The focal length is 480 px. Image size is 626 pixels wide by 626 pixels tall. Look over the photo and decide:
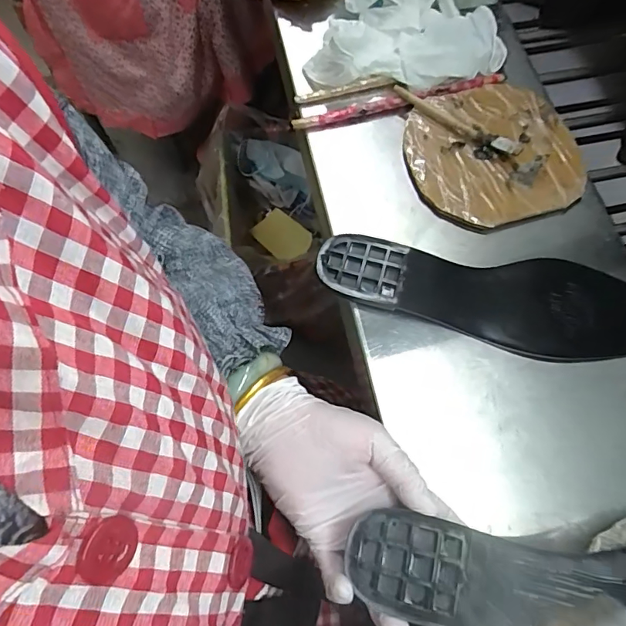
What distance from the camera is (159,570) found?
19.5 centimetres

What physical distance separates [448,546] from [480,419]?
0.10 metres

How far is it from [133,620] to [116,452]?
0.07 m

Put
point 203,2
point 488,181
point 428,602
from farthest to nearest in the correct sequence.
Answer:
point 203,2 > point 488,181 > point 428,602

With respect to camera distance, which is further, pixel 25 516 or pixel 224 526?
pixel 224 526

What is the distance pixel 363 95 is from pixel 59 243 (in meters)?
0.37

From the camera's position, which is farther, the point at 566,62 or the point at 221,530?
the point at 566,62

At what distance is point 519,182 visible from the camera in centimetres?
42.0

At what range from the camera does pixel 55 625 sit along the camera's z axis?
0.548 ft

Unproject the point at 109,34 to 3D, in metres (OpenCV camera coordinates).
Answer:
(-0.389, -0.534, 0.915)

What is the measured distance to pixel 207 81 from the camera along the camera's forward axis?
1014mm

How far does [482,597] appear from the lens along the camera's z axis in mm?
271

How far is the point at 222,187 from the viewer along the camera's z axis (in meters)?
0.90

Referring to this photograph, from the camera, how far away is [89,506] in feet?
0.56

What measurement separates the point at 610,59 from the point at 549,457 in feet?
2.28

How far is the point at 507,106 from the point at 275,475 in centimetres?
39.7

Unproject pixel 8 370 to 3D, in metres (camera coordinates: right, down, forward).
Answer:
(-0.099, 0.019, 0.154)

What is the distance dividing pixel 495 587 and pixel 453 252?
0.24 meters

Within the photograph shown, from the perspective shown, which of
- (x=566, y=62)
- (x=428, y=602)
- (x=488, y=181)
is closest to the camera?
(x=428, y=602)

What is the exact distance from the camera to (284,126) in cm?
91.3

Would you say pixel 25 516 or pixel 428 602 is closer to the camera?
pixel 25 516

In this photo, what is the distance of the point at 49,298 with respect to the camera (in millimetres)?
176

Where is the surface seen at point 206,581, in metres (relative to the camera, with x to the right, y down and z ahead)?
(-0.048, 0.122, 0.215)
